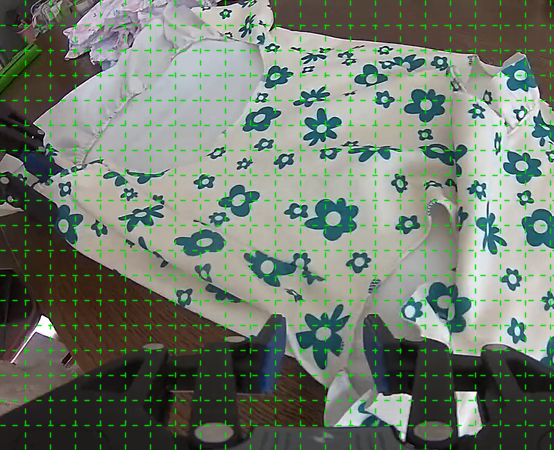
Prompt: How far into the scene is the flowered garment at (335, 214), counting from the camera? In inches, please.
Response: 8.8 in

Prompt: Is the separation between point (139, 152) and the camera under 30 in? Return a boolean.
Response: True

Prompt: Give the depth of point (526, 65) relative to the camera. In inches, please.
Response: 8.5 in

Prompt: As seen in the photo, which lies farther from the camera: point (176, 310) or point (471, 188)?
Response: Point (176, 310)

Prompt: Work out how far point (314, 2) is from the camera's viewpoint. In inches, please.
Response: 17.0 in

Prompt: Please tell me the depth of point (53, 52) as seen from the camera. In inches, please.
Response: 23.5 in

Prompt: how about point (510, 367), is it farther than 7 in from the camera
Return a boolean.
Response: False

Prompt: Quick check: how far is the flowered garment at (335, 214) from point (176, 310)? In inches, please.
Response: 4.5 in

